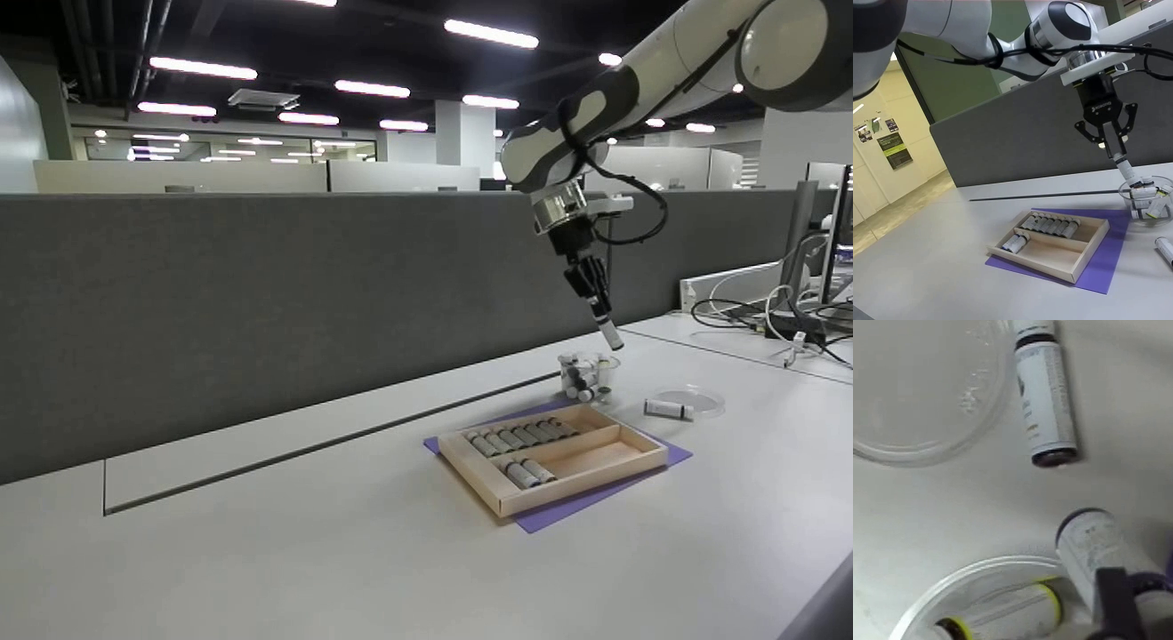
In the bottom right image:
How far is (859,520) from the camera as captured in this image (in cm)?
36.3

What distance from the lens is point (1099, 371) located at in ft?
1.21

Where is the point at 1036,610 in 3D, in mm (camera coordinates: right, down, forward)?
(11, 60, 309)

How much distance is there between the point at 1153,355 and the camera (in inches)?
14.54

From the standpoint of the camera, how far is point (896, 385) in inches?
14.76

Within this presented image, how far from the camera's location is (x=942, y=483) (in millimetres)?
364

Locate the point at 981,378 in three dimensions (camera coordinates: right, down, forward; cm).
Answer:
(-1.6, -5.4, 37.3)

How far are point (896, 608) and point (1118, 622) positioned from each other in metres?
0.24

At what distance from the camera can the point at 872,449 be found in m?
0.37

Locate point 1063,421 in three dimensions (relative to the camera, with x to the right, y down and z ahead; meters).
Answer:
(0.026, -0.029, 0.345)

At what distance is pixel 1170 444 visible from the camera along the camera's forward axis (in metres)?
0.36

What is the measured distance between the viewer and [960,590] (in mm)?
346

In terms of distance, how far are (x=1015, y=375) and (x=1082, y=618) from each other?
135 millimetres

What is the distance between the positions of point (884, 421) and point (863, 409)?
13 millimetres

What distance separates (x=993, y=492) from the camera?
1.186ft
